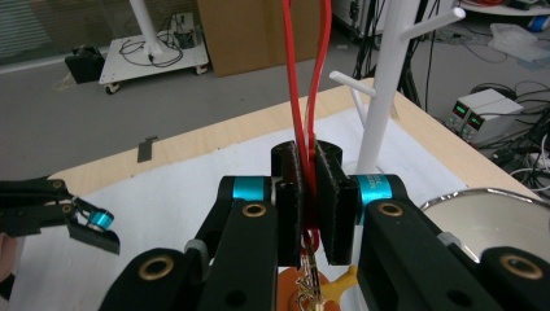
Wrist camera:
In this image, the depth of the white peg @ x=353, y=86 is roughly 231 mm.
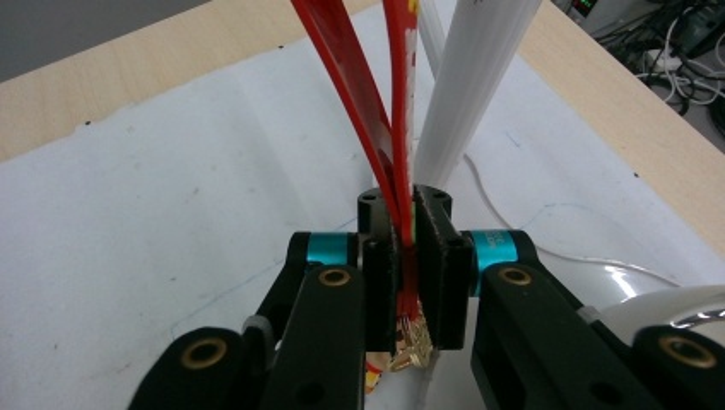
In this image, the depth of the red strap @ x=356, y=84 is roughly 81 mm.
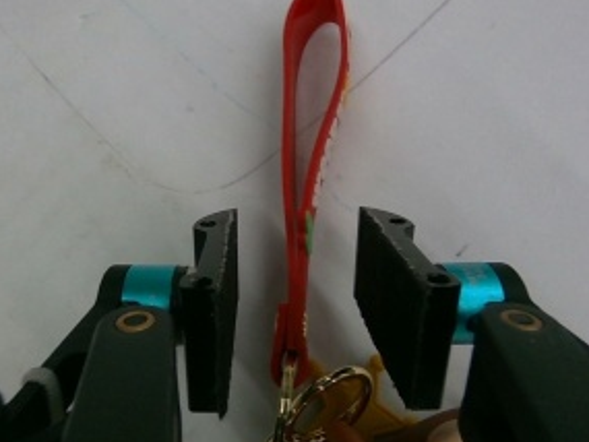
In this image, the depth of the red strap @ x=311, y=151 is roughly 131 mm.
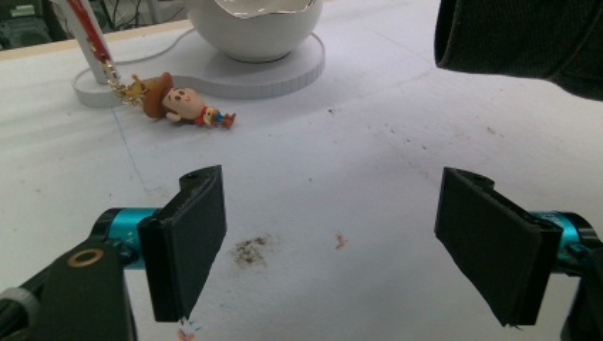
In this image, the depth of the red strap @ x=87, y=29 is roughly 231 mm.
